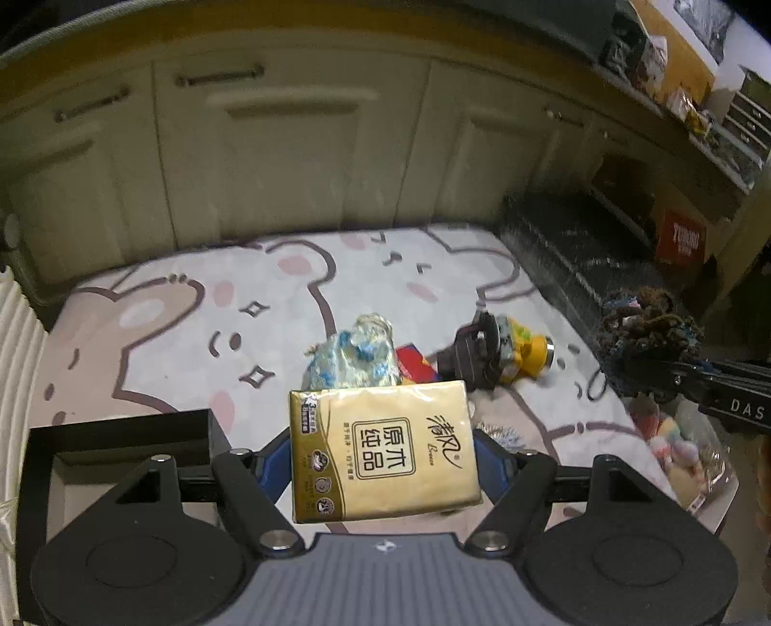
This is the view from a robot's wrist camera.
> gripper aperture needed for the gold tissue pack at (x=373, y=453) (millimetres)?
roughly 63 millimeters
